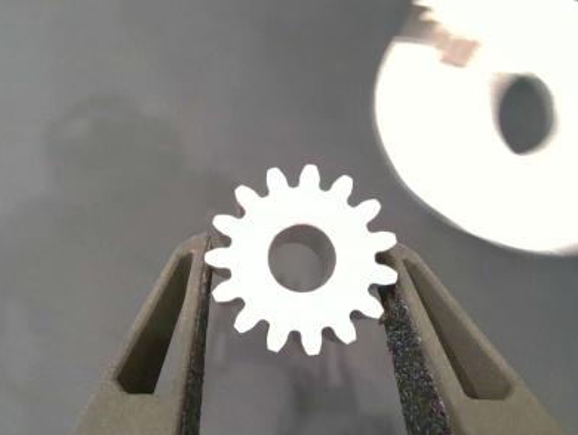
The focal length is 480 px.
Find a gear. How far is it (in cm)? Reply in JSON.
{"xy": [301, 210], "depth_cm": 10.9}
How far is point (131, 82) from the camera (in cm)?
24.7
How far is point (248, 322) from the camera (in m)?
0.10
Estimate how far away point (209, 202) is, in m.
0.24
